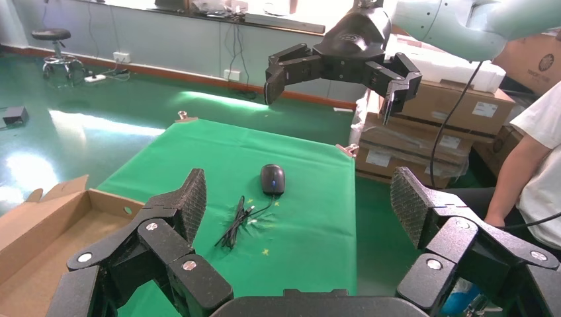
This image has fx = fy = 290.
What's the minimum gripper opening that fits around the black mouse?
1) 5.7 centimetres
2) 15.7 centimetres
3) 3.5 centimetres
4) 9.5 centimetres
1
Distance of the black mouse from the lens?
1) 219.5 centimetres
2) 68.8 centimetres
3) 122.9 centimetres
2
